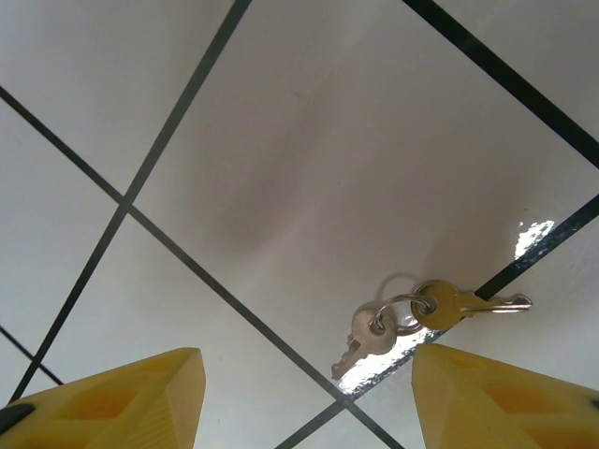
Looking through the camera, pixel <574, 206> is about 9 centimetres away.
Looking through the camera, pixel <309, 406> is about 13 centimetres away.
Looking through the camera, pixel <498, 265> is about 10 centimetres away.
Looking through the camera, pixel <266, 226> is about 11 centimetres away.
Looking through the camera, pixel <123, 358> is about 15 centimetres away.
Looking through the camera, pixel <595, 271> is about 9 centimetres away.
